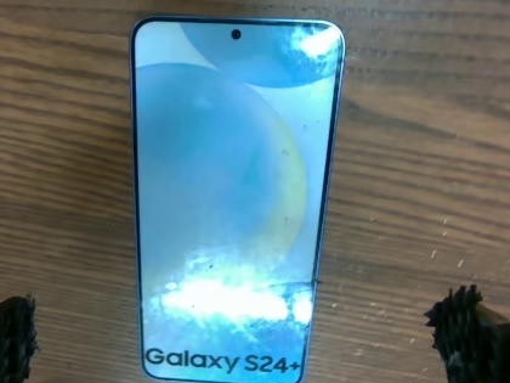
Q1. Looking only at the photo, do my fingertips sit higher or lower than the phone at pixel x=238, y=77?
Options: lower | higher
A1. lower

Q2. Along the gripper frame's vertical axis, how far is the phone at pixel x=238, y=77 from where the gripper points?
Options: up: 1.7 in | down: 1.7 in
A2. up: 1.7 in

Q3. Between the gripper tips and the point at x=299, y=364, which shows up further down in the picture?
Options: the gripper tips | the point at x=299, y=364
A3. the point at x=299, y=364

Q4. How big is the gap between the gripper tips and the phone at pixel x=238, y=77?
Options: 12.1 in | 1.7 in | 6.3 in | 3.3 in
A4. 3.3 in

